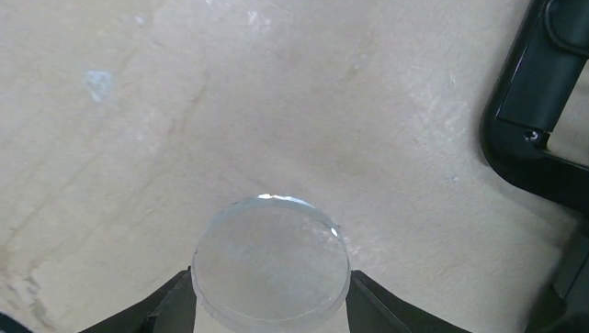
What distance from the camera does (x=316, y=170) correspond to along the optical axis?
0.206m

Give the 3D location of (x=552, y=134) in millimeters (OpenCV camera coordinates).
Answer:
(118, -15, 185)

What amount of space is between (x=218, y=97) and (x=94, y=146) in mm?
79

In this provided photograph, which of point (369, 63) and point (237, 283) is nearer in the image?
point (237, 283)

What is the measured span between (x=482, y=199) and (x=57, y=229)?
9.54 inches

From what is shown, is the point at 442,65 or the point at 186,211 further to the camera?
the point at 186,211

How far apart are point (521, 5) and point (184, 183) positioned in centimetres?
18.2

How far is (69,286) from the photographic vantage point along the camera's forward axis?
9.72 inches

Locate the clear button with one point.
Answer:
(270,264)

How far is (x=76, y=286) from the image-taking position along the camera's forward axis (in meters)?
0.246

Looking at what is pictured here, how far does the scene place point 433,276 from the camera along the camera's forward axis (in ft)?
0.693

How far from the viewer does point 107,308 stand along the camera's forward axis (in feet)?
0.811

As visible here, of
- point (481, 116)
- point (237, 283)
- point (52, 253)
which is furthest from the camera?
point (52, 253)

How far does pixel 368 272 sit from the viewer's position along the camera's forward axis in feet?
0.708

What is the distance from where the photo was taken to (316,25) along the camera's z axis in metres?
0.188

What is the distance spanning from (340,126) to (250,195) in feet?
0.198

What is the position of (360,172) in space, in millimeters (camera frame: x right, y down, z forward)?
(33, 3, 203)

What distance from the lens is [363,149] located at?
20.0cm
